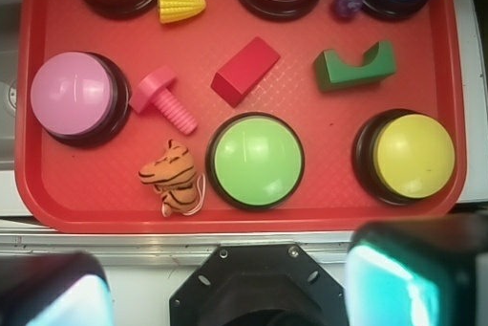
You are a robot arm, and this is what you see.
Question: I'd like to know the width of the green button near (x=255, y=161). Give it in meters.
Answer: 0.083 m

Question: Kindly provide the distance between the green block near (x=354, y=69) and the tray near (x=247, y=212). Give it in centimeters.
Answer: Somewhere around 15.4 cm.

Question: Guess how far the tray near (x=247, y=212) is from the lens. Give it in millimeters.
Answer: 282 mm.

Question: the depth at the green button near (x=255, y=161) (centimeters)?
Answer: Its depth is about 25.5 cm.

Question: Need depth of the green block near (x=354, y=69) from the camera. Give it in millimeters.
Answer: Roughly 262 mm from the viewpoint.

